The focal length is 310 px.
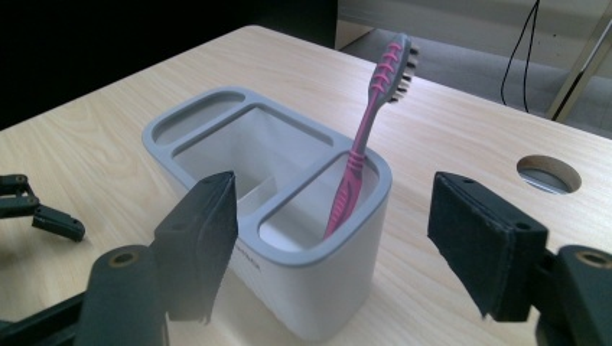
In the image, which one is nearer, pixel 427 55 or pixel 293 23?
pixel 293 23

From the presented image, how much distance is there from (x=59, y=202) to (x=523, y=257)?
392mm

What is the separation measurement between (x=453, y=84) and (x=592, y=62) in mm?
534

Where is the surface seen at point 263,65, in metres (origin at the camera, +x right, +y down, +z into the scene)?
(-0.066, -0.168, 0.492)

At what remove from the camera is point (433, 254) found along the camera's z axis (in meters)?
0.242

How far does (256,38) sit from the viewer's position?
0.570m

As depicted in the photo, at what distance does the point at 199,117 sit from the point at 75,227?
157 mm

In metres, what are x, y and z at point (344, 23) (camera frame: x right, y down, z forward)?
(0.228, -0.876, 1.839)

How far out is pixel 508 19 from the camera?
46.54 inches

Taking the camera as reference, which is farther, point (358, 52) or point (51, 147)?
point (358, 52)

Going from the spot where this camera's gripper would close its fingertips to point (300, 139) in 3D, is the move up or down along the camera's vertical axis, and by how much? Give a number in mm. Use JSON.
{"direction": "up", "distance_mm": 28}

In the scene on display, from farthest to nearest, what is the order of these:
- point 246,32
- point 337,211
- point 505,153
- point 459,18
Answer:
1. point 459,18
2. point 246,32
3. point 505,153
4. point 337,211

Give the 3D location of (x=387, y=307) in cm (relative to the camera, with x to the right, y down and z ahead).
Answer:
(5.7, 9.4, 21.7)

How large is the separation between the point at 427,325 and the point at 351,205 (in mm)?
110

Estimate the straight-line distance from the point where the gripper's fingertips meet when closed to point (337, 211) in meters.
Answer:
0.056

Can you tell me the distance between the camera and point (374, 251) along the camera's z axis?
176 millimetres

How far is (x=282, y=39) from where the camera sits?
557mm

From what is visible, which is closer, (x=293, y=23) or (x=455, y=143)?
(x=455, y=143)

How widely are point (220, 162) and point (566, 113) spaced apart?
1559 millimetres

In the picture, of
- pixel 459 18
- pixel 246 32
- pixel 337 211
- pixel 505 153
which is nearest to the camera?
pixel 337 211

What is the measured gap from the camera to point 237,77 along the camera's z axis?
47.4 cm

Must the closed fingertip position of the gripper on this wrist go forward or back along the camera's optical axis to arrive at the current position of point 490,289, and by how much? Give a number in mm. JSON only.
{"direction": "back", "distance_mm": 39}

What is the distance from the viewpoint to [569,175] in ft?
0.962

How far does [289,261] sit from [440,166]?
0.765 ft

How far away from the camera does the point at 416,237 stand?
0.253 meters

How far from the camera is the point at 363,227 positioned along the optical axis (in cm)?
13.4

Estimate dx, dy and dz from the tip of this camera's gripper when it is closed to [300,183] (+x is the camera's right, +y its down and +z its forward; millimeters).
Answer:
(-11, -1, 39)
